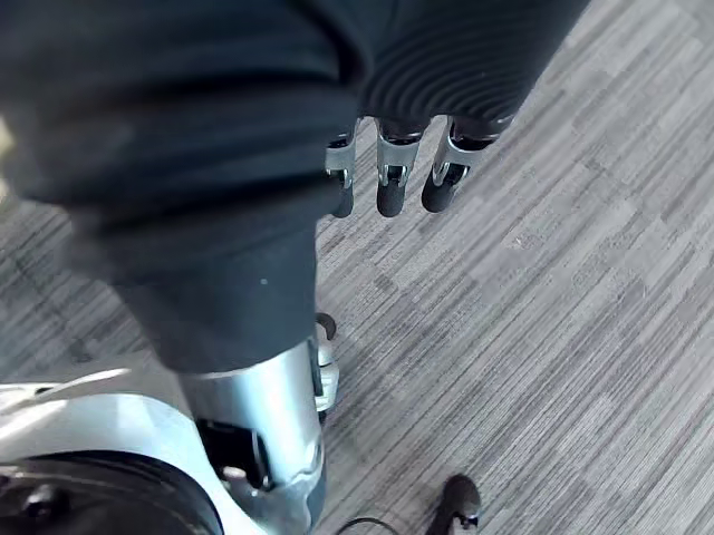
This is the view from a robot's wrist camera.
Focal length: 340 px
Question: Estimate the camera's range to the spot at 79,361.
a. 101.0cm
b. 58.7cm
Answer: b.

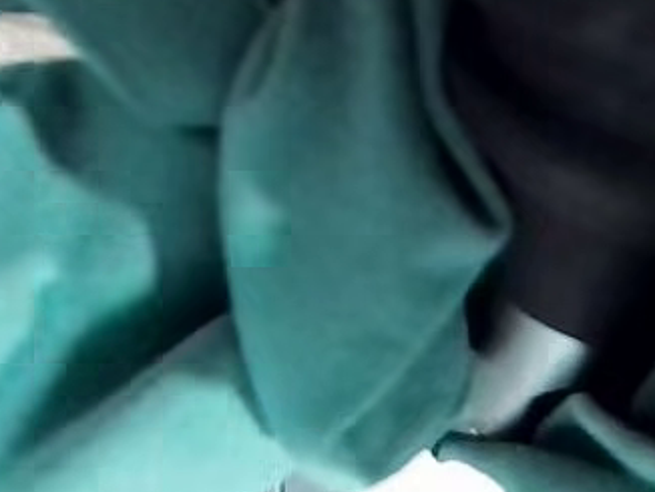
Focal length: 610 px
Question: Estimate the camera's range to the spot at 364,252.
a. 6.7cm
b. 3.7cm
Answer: a.

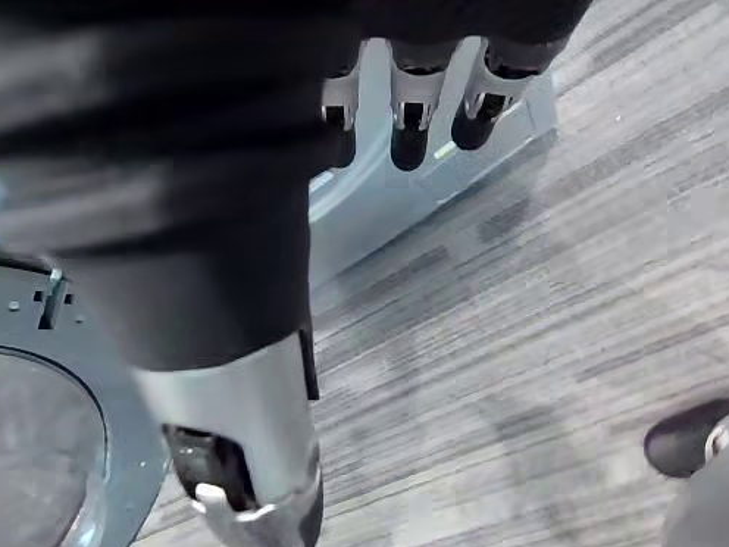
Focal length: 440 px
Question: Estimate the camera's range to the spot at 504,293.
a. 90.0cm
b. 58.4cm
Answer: b.

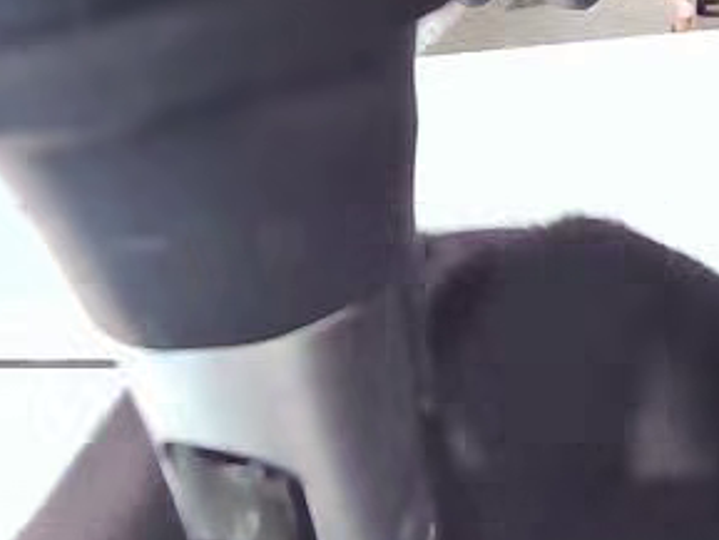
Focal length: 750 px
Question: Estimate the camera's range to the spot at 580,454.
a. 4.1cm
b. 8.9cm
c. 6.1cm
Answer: b.

